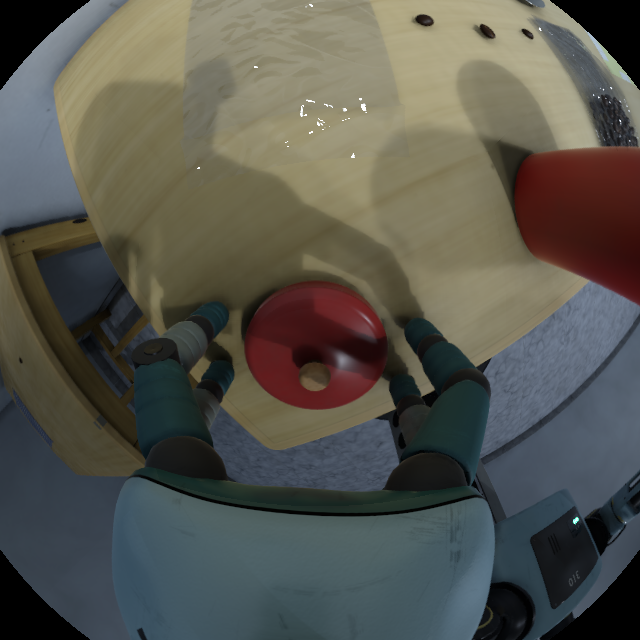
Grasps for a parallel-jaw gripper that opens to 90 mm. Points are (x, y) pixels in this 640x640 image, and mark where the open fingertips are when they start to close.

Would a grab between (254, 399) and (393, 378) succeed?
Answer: No

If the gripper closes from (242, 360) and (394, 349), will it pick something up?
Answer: Yes

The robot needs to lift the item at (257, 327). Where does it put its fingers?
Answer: [[237, 343], [396, 351]]

